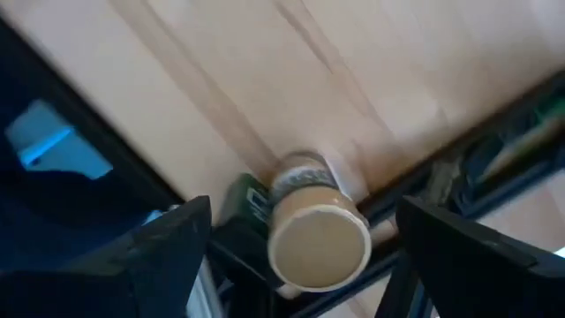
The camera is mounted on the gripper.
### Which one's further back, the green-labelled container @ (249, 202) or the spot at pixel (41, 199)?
The spot at pixel (41, 199) is further away.

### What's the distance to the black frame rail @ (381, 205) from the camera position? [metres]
0.262 metres.

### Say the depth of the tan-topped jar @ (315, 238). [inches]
Close to 6.5 inches.

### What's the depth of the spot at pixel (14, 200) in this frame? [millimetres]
Roughly 277 millimetres.

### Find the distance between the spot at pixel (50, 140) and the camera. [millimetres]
Its depth is about 257 millimetres.

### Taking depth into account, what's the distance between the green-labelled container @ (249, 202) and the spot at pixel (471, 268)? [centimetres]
Best guess: 16.5 centimetres.

